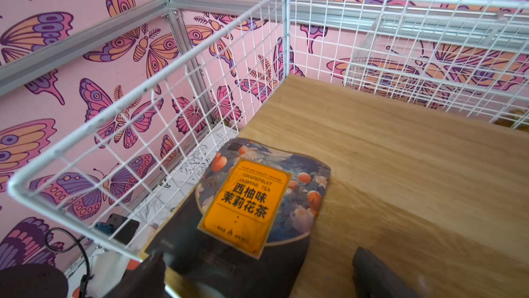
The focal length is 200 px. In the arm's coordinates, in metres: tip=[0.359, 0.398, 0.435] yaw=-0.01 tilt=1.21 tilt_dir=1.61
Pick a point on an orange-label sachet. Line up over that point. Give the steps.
Orange-label sachet: pixel (237, 220)
Going straight down, the gripper lands at: (260, 263)
Offset right in the picture ~ -0.012 m
Offset up in the picture ~ 0.020 m
Picture right, in the arm's axes = (cos(yaw), sin(yaw)) = (cos(-0.01), sin(-0.01)) = (1.000, -0.010)
Picture up, in the arm's axes = (-sin(yaw), cos(yaw)) = (0.010, 1.000)
Move = offset right * picture right + offset up * picture up = -0.012 * (1.000, -0.010) + 0.020 * (0.010, 1.000) = (-0.012, 0.020) m
Goal = tip + move = (0.359, 0.398) + (-0.012, 0.020) = (0.347, 0.418) m
Distance to move = sqrt((-0.012)**2 + 0.020**2) = 0.023 m
Lined up before moving (within 0.02 m)? 0.023 >= 0.02, so no
